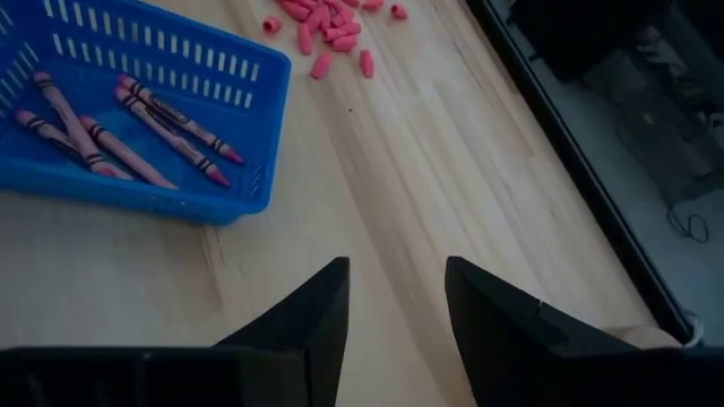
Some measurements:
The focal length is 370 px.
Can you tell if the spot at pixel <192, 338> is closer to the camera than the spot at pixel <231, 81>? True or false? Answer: true
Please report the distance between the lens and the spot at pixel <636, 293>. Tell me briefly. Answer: Somewhere near 383 millimetres.
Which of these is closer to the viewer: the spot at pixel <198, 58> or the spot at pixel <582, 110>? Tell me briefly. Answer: The spot at pixel <198, 58> is the nearer one.
